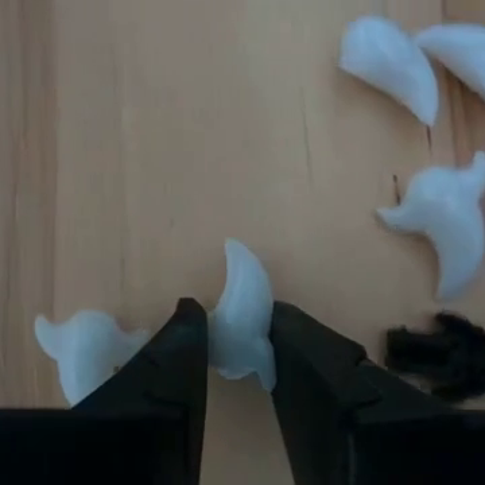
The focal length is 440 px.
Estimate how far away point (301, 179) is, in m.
0.11
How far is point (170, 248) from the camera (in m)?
0.11
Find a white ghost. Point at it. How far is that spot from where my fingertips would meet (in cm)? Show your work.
Where the fingertips would meet: pixel (248, 322), depth ≈ 11.0 cm
White ghost: pixel (437, 213), depth ≈ 10.4 cm
Ahead = object depth - fingertip depth = 10.4 - 11.0 = -0.6 cm
Right of the fingertips ≈ 4.5 cm
Down from the fingertips ≈ -2.7 cm
Total distance = √(ahead² + right² + down²) = √((-0.6)² + 4.5² + (-2.7)²) = 5.3 cm
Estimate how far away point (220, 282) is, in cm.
10.9
